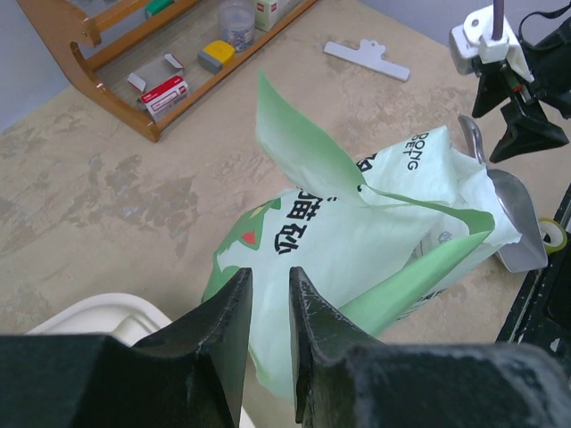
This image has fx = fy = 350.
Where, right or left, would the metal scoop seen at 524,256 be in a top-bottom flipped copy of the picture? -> Right
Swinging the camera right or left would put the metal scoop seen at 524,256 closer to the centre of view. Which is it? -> Right
